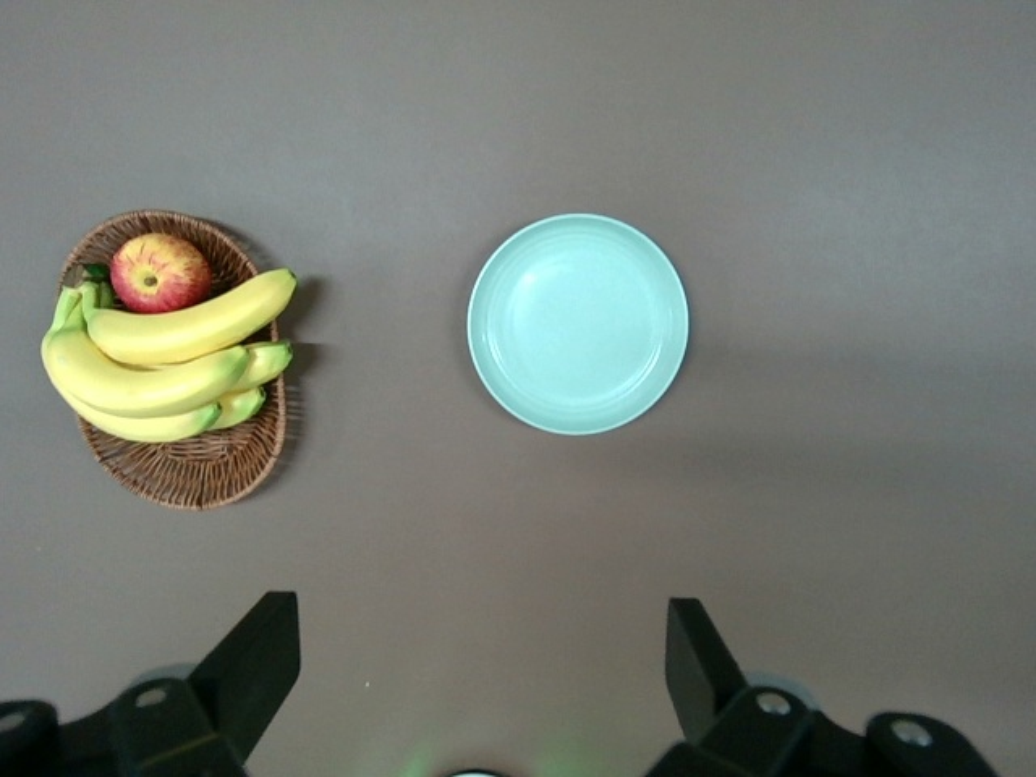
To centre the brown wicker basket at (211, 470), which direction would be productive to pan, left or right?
left
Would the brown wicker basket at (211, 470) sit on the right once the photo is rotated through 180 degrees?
yes
